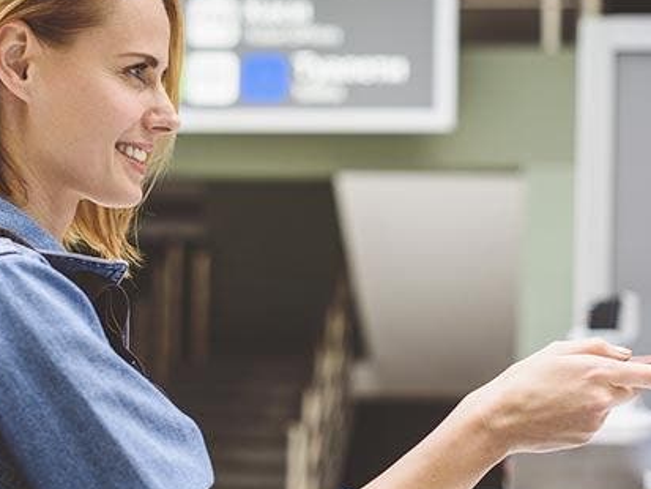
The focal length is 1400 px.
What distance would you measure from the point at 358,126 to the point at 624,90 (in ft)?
4.56

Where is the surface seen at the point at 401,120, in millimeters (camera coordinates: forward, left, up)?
(4966, -269, 439)

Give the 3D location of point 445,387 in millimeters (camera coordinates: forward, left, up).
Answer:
(10354, -893, -1063)

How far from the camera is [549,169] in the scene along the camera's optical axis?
18.0ft

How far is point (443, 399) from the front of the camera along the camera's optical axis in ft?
34.4

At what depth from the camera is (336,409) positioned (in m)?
9.42

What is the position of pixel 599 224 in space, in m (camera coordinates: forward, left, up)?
(3.74, -0.74, 0.05)

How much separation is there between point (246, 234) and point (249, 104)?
550cm

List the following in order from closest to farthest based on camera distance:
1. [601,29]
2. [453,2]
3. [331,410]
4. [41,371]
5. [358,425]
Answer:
[41,371]
[601,29]
[453,2]
[331,410]
[358,425]

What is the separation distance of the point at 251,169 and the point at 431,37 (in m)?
1.00

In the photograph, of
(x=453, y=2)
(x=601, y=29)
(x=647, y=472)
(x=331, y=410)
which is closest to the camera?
(x=647, y=472)

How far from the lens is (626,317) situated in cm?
354

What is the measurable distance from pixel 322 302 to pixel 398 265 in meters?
2.16

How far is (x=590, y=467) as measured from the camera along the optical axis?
9.04 ft

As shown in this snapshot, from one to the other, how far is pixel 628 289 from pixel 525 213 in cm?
178

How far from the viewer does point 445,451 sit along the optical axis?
109 centimetres

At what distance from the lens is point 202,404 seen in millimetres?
9578

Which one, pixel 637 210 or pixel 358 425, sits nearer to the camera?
pixel 637 210

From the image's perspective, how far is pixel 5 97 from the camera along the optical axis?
116 centimetres

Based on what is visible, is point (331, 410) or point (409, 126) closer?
point (409, 126)

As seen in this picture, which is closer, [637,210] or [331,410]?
[637,210]

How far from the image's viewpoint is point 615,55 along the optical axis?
3741 millimetres

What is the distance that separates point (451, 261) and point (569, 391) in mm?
7192
